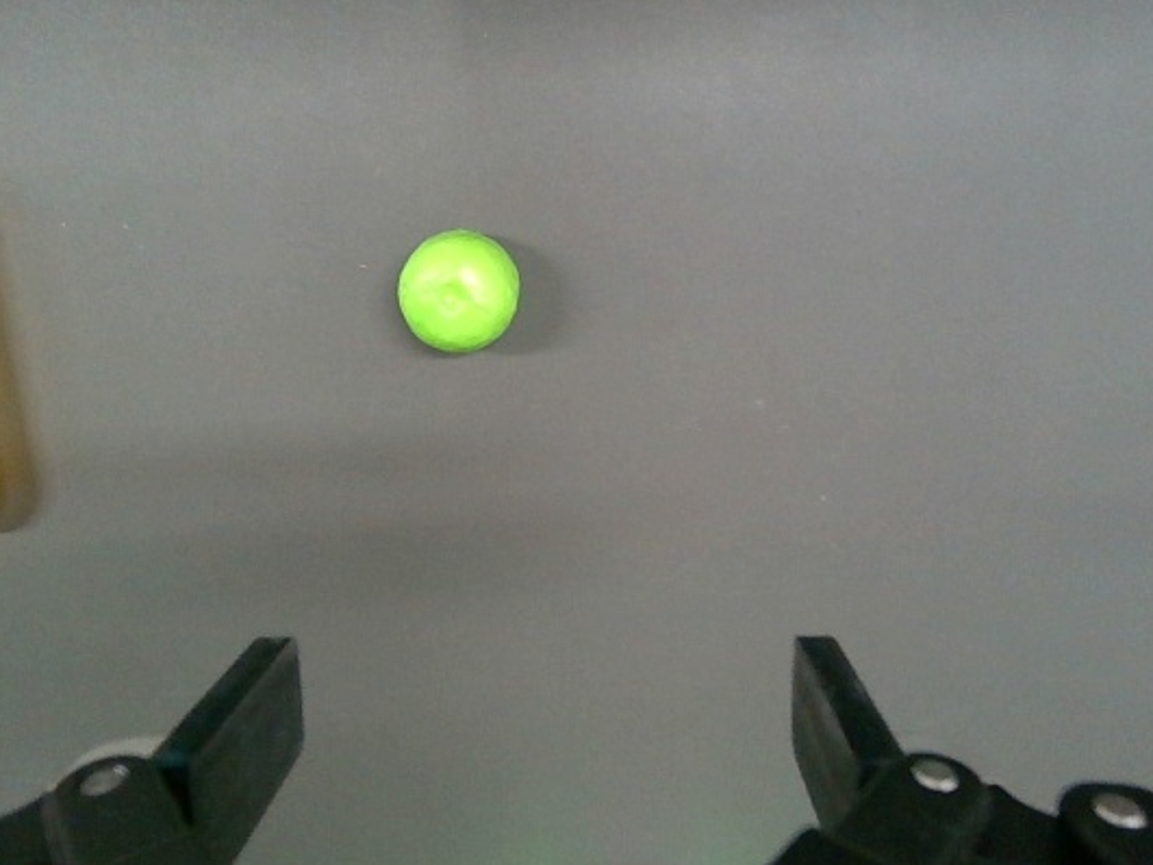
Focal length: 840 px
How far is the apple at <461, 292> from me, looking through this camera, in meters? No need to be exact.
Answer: around 0.51 meters
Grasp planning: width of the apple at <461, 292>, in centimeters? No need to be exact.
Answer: around 8 centimeters
